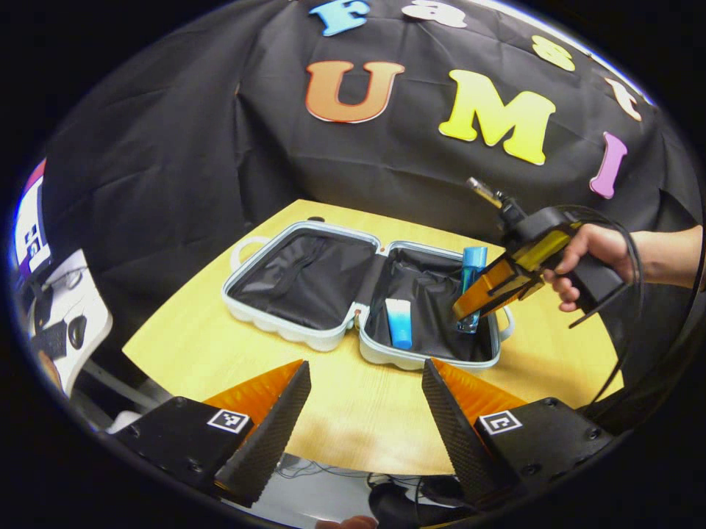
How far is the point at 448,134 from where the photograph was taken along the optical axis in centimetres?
54.9

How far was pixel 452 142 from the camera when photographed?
0.560 meters

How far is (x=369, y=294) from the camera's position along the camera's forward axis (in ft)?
1.203

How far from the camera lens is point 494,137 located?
0.504 metres

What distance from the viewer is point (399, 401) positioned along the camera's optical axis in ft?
0.914

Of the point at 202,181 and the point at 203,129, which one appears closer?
the point at 203,129

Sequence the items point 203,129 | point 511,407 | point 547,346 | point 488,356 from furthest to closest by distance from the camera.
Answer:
point 203,129 → point 547,346 → point 488,356 → point 511,407

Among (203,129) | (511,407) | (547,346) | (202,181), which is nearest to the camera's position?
(511,407)

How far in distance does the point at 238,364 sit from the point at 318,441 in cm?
17.6

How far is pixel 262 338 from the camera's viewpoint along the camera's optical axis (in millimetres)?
348

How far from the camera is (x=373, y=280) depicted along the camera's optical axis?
0.400 m

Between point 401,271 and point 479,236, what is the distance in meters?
0.405

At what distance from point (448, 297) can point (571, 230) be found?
32.2 cm

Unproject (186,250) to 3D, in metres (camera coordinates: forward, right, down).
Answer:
(0.752, -0.654, -0.063)

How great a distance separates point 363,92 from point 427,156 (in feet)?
1.024

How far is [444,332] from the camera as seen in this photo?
38.6 centimetres

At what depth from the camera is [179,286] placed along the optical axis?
793 mm

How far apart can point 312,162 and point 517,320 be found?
794 millimetres

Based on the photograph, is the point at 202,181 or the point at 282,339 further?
the point at 202,181

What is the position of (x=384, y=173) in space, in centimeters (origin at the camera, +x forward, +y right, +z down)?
(68.5, 9.6, -32.8)

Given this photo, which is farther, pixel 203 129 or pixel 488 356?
pixel 203 129

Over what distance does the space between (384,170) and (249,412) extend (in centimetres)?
74.2

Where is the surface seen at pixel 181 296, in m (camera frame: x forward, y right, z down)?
(0.387, -0.356, 0.071)
